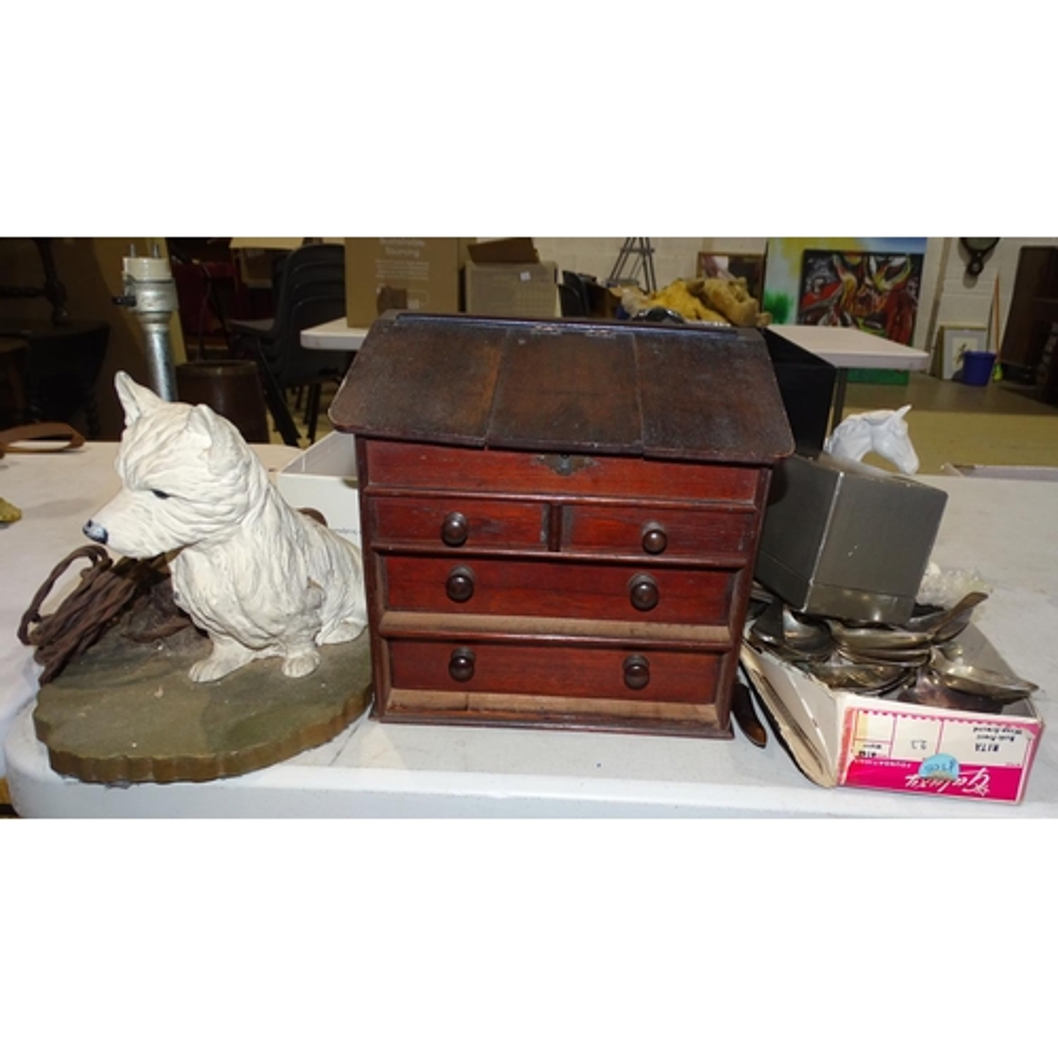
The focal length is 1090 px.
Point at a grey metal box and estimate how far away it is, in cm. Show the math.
Location: (847, 538)
Edge pixels: (764, 525), (932, 549)
Size in pixels = sqrt((932 - 764)^2 + (549 - 525)^2) = 170 px
Real size: about 14.8 cm
Distance = focal length * real size / size in pixels = 1090 * 14.8 / 170 = 94.9 cm
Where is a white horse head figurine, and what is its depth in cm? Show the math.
Location: (877, 439)
Edge pixels: (832, 434), (913, 445)
Size in pixels = sqrt((913 - 832)^2 + (445 - 434)^2) = 82 px
Real size: about 8.0 cm
Distance = focal length * real size / size in pixels = 1090 * 8.0 / 82 = 106.3 cm
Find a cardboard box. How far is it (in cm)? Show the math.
Location: (900, 735)
Edge pixels: (764, 705), (1033, 758)
Size in pixels = sqrt((1033 - 764)^2 + (758 - 705)^2) = 274 px
Real size: about 21.8 cm
Distance = focal length * real size / size in pixels = 1090 * 21.8 / 274 = 86.7 cm
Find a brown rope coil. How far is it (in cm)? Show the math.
Location: (98, 608)
Edge pixels: (20, 640), (168, 576)
Size in pixels = sqrt((168 - 20)^2 + (640 - 576)^2) = 161 px
Real size: about 14.5 cm
Distance = focal length * real size / size in pixels = 1090 * 14.5 / 161 = 98.2 cm
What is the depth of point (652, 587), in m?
0.90
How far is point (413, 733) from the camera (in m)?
0.95
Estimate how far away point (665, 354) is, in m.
0.93
